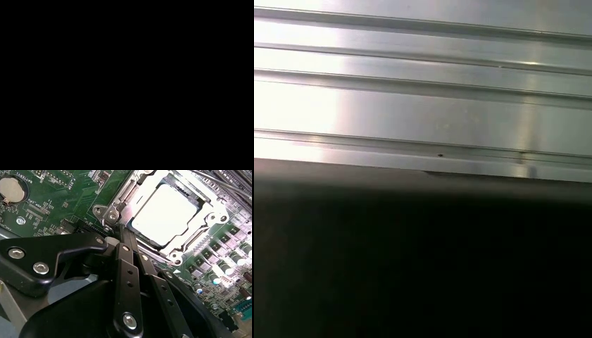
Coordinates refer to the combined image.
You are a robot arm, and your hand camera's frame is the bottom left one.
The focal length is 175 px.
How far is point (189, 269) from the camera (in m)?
0.177
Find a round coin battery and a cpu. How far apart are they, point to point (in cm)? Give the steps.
Round coin battery: at (11, 190), depth ~ 13.6 cm
Cpu: at (166, 213), depth ~ 14.1 cm
Offset in the image plane ~ 12.4 cm
Depth offset = 14.1 - 13.6 = 0.5 cm
Total distance = sqrt(offset in the image plane**2 + depth offset**2) = sqrt(12.4**2 + 0.5**2) = 12.4 cm
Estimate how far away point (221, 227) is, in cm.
15.5
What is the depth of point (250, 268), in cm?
17.7
